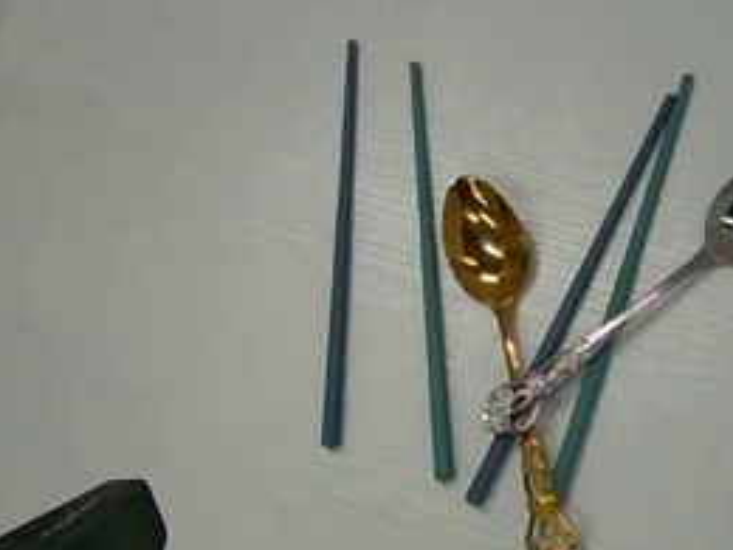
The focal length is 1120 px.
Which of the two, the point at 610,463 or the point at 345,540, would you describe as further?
the point at 345,540

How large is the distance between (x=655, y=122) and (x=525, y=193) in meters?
0.061

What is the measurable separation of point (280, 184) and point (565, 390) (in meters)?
0.163

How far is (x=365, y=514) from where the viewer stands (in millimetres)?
452

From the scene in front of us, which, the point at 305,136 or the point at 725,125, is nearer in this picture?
the point at 725,125

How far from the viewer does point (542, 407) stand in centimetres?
43.7

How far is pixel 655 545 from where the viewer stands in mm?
406

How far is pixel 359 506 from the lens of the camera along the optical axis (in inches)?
17.86

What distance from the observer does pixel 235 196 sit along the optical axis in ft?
1.701

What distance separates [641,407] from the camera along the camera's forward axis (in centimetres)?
42.3

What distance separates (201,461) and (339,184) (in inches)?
5.30

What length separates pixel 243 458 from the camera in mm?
479

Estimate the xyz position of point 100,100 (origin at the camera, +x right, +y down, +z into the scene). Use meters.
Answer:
(-0.128, -0.084, 0.562)

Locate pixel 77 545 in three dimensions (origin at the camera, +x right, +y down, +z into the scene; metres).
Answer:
(-0.032, 0.030, 0.125)

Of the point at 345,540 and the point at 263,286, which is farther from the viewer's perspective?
the point at 263,286

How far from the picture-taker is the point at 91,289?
53.2 cm

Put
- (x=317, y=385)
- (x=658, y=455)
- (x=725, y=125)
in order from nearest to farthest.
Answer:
(x=658, y=455), (x=725, y=125), (x=317, y=385)

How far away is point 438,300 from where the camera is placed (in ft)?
1.529

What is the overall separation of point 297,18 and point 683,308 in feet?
0.755

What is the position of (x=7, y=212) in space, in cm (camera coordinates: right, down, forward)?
(-17.4, -2.9, 56.3)

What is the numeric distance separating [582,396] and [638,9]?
169mm

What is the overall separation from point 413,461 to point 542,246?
0.338 ft

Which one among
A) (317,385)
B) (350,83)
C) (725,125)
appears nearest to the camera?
(725,125)
